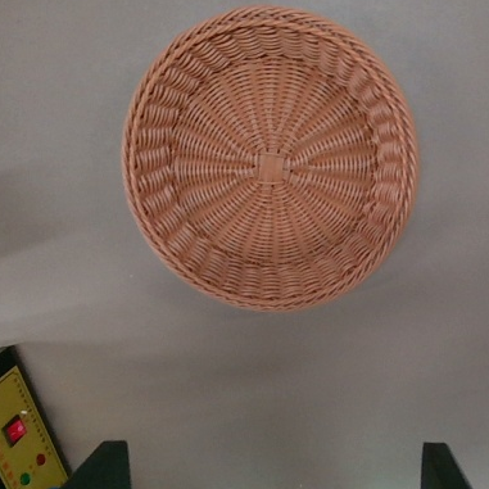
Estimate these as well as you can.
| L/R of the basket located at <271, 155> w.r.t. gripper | left |
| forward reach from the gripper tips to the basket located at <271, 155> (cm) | 39.2 |
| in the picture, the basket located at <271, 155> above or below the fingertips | above |
